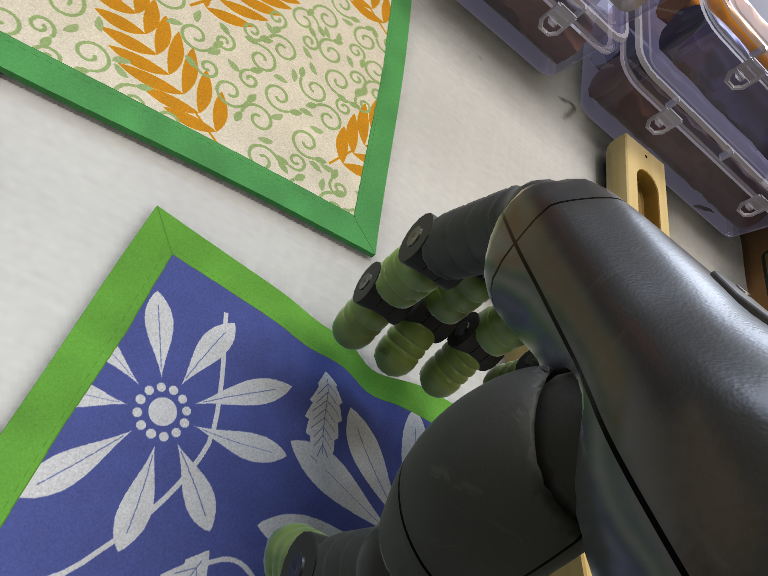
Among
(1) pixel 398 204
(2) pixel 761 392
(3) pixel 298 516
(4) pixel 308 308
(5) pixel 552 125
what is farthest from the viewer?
(5) pixel 552 125

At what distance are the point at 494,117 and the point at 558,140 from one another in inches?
2.02

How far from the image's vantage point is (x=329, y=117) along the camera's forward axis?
27.0 centimetres

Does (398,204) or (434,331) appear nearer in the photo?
(434,331)

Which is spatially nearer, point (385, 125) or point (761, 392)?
point (761, 392)

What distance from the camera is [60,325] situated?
0.181m

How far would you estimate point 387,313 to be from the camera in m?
0.199

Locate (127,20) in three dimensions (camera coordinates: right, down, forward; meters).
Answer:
(-0.087, -0.091, 0.228)

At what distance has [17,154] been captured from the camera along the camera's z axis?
191 millimetres

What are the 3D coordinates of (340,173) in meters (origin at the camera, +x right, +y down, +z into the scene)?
(-0.017, -0.044, 0.261)

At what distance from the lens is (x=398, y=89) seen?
0.301 meters

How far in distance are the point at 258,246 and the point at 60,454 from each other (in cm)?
9.1

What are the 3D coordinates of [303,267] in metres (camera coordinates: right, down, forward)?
(-0.028, -0.007, 0.237)

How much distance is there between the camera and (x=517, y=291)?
120mm

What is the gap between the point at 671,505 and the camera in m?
0.074

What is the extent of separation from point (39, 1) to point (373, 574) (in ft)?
0.650

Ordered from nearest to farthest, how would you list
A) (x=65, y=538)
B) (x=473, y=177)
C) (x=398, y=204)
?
(x=65, y=538) < (x=398, y=204) < (x=473, y=177)

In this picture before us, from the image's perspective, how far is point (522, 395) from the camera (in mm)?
99

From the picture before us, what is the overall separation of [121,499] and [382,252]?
5.18 inches

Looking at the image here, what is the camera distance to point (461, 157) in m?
0.317
